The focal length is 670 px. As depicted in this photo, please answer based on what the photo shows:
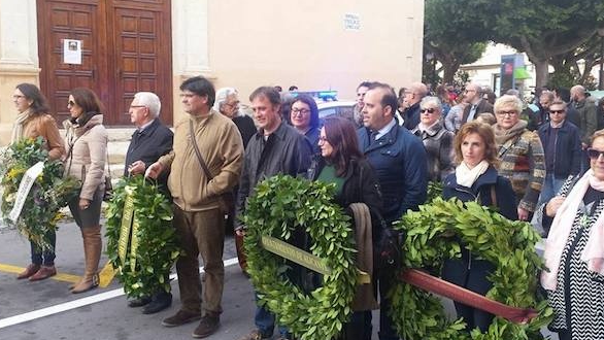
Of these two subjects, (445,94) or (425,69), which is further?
(425,69)

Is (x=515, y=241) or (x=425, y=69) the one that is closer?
(x=515, y=241)

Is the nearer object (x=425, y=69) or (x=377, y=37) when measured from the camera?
(x=377, y=37)

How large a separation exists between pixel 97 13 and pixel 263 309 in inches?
398

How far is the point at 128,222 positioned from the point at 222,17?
34.7 ft

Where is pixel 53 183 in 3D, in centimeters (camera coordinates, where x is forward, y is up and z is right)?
(580, -12, -216)

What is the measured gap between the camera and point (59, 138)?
6.20 metres

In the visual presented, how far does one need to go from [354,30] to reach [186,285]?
13495mm

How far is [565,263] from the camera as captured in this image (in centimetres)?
316

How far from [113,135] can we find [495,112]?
9131 mm

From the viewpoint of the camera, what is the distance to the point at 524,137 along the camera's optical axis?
538cm

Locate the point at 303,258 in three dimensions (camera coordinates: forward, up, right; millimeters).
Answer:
(3902, -511, 9)

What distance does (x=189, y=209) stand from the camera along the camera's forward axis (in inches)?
190

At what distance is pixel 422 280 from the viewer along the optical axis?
3715 mm

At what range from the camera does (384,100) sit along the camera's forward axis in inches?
172

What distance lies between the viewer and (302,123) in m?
5.60

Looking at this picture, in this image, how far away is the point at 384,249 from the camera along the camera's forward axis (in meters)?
3.74

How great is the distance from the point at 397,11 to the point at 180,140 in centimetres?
1473

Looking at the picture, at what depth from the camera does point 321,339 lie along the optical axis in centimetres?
377

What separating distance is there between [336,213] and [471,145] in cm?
101

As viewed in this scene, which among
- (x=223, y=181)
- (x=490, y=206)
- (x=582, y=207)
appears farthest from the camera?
(x=223, y=181)

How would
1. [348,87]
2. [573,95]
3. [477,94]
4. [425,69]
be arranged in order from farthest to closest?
[425,69] → [348,87] → [573,95] → [477,94]

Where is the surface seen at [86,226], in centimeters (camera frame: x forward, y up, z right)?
(588, -49, -189)
